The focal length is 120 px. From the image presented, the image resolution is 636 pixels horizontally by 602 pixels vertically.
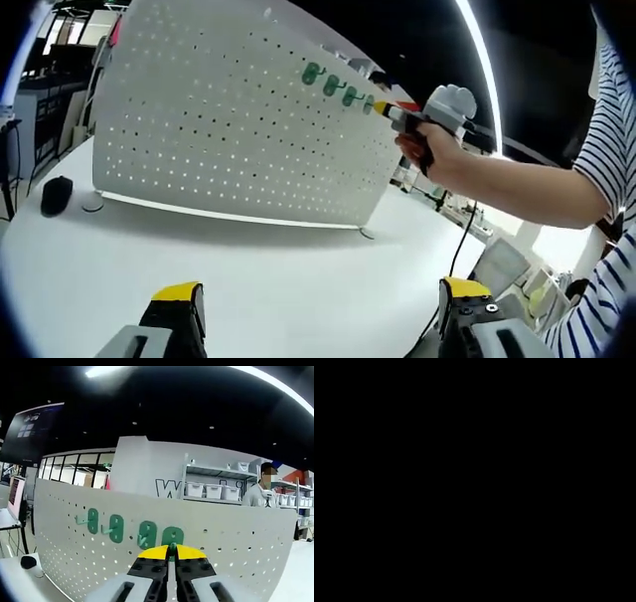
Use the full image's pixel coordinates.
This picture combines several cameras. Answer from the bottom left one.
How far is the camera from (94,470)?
3.774 meters

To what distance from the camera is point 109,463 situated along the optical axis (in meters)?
3.722

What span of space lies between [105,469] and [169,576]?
12.948 ft

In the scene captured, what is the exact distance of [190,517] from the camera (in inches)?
6.04

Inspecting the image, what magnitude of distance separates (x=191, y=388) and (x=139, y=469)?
1993 millimetres

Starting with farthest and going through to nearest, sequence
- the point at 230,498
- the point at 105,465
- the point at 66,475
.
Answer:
the point at 66,475, the point at 105,465, the point at 230,498

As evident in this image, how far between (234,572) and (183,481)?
1931mm

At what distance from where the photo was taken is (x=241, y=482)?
7.638 feet

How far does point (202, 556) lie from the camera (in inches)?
3.19

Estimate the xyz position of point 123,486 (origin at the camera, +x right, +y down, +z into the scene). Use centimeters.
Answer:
(-74.6, 6.3, 272.6)

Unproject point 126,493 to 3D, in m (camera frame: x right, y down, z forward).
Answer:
(-0.045, 0.014, 0.178)

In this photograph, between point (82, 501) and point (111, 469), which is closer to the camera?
point (82, 501)

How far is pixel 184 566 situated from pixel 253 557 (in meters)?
0.149

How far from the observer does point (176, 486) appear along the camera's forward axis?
2636 millimetres

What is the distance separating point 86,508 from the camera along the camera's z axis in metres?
0.192

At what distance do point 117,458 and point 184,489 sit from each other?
1816 millimetres

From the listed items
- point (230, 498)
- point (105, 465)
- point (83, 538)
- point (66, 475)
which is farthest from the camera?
point (66, 475)

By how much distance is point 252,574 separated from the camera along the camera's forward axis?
11.2cm

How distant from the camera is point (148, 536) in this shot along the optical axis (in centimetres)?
16.1

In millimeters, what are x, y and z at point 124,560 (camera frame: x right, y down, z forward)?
(-54, 119, 163)

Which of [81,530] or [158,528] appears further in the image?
[81,530]

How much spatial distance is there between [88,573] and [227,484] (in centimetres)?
278.4

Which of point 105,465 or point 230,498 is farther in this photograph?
point 105,465
